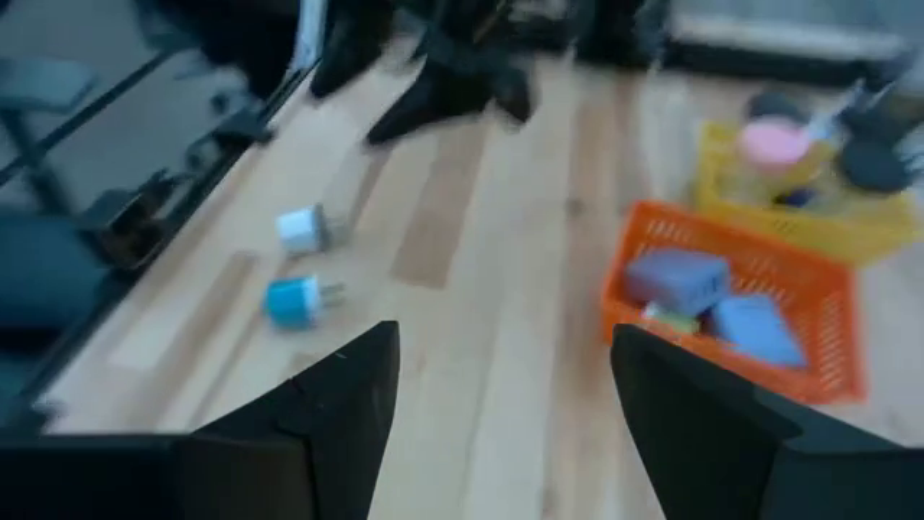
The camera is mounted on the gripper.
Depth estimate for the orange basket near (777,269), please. 0.347 m.
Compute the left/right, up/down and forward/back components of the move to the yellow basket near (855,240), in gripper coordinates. 0.292 m right, 0.053 m down, 0.247 m forward.
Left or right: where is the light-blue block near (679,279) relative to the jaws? Right.
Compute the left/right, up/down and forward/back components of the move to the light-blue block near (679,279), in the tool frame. 0.135 m right, 0.065 m down, 0.195 m forward.
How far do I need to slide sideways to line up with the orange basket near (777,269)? 0.224 m right.
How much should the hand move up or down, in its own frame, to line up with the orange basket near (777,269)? 0.070 m down.
